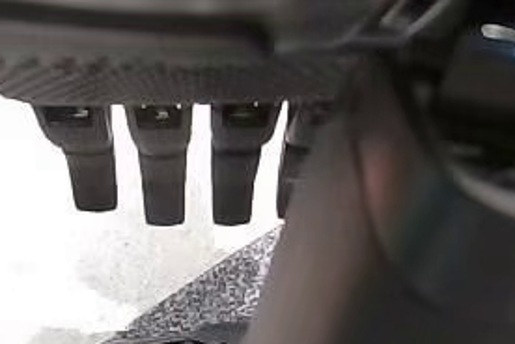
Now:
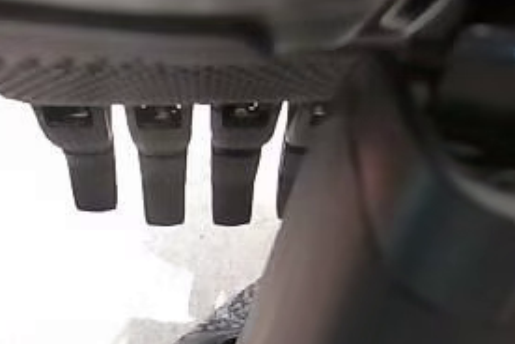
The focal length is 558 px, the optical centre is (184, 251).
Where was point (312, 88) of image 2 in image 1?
on the gripper
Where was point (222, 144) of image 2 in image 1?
on the gripper
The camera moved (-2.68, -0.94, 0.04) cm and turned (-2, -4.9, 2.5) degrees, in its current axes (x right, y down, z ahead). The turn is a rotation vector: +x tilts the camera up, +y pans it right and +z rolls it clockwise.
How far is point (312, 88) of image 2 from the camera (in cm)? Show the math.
Same point in image 1: it moves with the camera, so can't triangulate
Estimated depth ≈ 7.4 cm
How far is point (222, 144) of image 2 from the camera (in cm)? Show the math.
Same point in image 1: it moves with the camera, so can't triangulate
Estimated depth ≈ 16.3 cm
